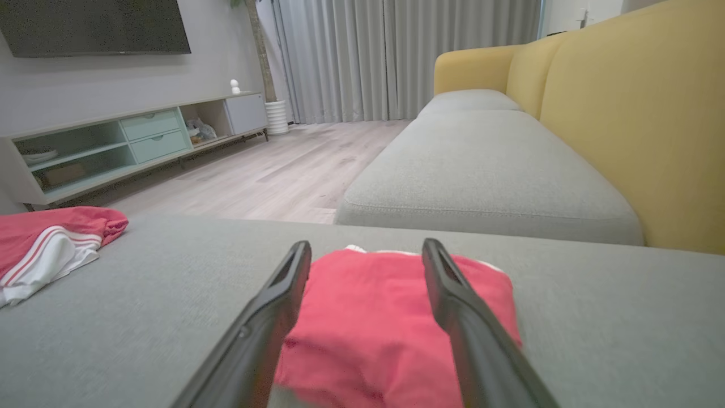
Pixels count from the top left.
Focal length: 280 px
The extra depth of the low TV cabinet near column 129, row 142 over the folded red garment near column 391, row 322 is 161cm.
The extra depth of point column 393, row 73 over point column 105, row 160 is 142cm.
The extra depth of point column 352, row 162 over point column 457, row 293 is 196cm.
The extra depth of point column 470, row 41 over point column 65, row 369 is 273cm.
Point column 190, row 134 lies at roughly 228cm from the camera.
